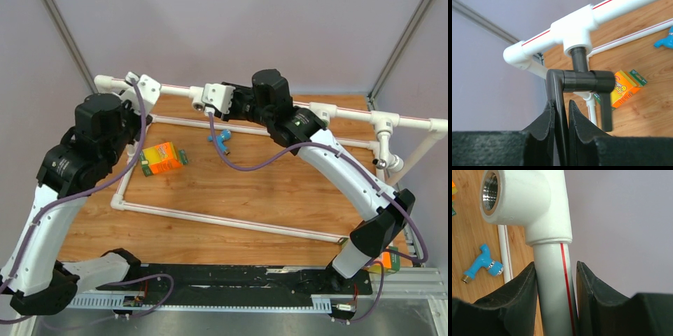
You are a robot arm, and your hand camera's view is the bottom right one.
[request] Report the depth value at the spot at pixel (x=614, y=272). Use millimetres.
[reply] 551
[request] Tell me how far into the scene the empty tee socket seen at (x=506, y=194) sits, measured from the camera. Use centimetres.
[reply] 9.2
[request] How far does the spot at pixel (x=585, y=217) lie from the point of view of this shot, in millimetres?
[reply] 575
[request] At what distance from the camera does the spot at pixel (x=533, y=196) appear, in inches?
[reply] 4.1
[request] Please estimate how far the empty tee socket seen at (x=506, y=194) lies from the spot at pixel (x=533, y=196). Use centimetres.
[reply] 1.7
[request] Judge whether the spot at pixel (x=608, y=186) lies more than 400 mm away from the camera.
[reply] yep
